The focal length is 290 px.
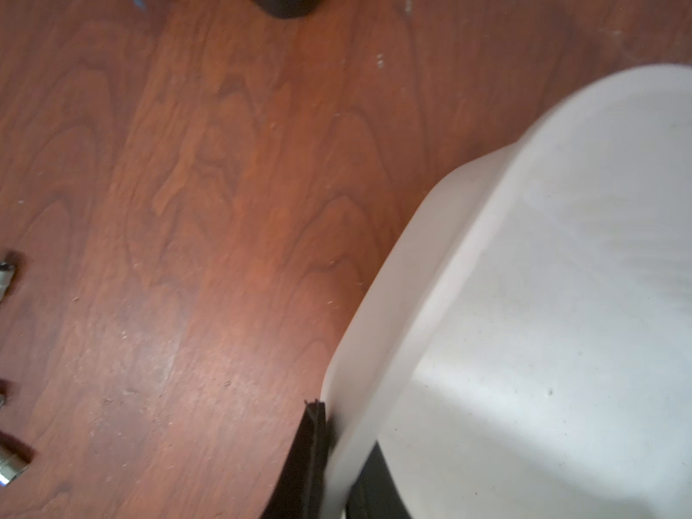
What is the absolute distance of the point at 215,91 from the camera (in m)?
0.137

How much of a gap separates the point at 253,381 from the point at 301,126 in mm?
127

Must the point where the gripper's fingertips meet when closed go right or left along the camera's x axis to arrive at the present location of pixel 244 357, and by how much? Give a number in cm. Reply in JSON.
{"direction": "left", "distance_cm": 5.2}

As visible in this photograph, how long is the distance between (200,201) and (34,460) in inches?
6.26

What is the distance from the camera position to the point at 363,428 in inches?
2.41

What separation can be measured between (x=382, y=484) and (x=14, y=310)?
192 millimetres

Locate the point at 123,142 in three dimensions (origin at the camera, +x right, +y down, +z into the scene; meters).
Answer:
(-0.108, -0.053, 0.136)

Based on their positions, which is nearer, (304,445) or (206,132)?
(304,445)

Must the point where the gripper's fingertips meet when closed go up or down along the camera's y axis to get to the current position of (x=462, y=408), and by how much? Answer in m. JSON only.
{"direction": "down", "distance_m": 0.022}

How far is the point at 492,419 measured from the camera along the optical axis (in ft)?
0.517

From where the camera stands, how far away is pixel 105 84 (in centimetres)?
13.2

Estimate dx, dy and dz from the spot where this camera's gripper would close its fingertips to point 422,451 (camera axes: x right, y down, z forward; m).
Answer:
(0.041, 0.042, 0.055)

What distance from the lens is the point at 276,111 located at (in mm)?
142

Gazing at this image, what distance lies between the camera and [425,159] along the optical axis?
6.02 inches

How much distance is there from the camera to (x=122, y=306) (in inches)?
5.71

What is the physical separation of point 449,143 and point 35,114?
202mm

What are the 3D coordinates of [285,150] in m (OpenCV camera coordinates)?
(-0.031, -0.051, 0.144)

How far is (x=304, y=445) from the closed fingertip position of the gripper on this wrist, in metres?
0.024

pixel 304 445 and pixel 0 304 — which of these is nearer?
pixel 304 445

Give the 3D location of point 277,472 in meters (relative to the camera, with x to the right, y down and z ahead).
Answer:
(-0.039, 0.112, 0.164)

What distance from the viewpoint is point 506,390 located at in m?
0.157

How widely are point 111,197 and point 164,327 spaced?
6.6 cm

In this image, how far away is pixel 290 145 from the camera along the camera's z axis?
14.4 cm

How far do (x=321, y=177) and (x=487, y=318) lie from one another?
10.7cm
